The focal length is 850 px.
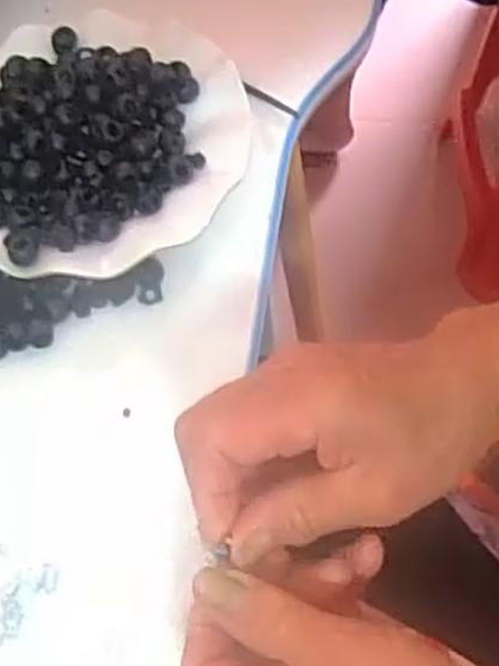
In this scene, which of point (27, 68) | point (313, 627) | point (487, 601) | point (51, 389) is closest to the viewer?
point (313, 627)

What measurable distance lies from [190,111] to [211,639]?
11.45 inches

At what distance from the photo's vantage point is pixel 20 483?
39.4 cm

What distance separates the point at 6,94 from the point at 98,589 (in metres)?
0.280

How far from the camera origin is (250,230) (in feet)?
1.480

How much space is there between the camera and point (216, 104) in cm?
48.3

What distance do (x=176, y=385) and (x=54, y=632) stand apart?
0.415 feet

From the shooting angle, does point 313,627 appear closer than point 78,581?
Yes

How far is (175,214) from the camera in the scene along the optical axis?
1.481ft

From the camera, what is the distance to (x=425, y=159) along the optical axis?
1.277m

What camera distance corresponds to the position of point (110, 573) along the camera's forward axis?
0.373 metres

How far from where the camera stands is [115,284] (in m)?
0.440

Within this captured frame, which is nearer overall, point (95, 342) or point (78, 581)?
point (78, 581)

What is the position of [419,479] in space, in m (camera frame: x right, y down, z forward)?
(0.060, 0.053, 0.311)

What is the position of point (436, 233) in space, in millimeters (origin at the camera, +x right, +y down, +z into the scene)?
(276, -148, 1284)

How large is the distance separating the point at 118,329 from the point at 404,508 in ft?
0.606

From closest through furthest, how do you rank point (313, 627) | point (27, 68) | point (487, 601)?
1. point (313, 627)
2. point (27, 68)
3. point (487, 601)

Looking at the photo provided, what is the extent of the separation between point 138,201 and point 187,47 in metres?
0.104

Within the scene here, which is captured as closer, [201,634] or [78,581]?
[201,634]

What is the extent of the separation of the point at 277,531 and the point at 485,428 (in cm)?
8.6

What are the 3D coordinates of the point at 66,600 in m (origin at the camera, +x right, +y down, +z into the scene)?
(-0.080, 0.116, 0.367)

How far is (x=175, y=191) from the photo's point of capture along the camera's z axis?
0.461m

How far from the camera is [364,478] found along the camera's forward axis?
31.0 cm
